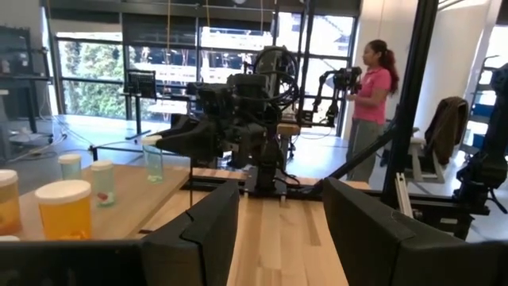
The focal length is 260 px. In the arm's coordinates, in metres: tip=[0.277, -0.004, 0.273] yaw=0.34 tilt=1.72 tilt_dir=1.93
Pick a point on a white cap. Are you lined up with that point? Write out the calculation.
White cap: pixel (62, 191)
Where the gripper would land if lowered straight down: below the image
Offset right in the image ≈ -0.196 m
Offset up in the image ≈ 0.129 m
Image right, in the arm's axes = (cos(yaw), sin(yaw)) = (cos(0.34), sin(0.34)) = (0.943, 0.333)
Image up, in the arm's axes = (-sin(yaw), cos(yaw)) = (-0.333, 0.943)
Move = offset right × image right + offset up × image up = -0.196 × (0.943, 0.333) + 0.129 × (-0.333, 0.943) = (-0.228, 0.056) m
Goal = tip + move = (0.277, -0.004) + (-0.228, 0.056) = (0.049, 0.052) m
Distance to move = √((-0.228)² + 0.056²) = 0.235 m
Lined up (within 0.02 m)? 0.235 ≥ 0.02, so no
